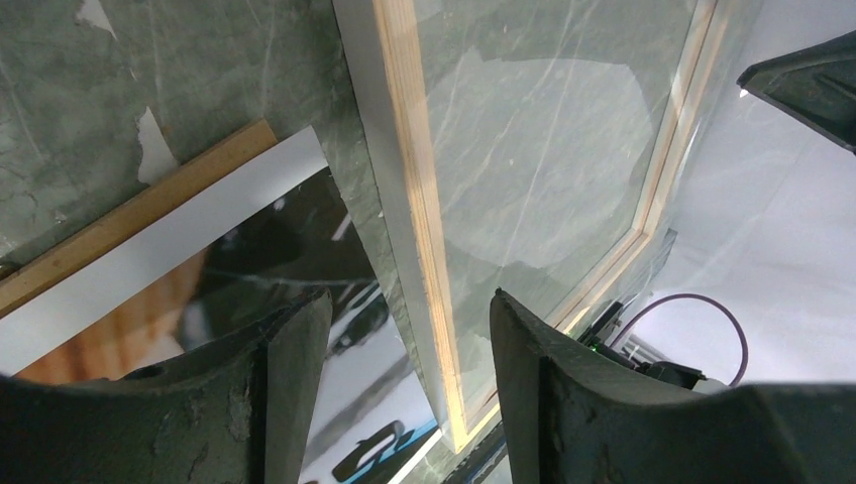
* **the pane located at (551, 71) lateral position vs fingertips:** Right: 72 mm
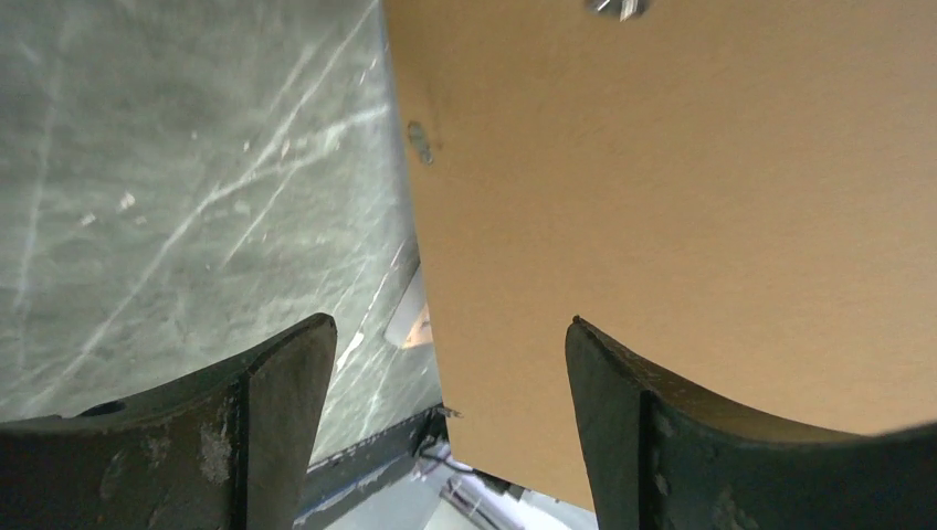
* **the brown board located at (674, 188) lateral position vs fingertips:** Right: 97 mm
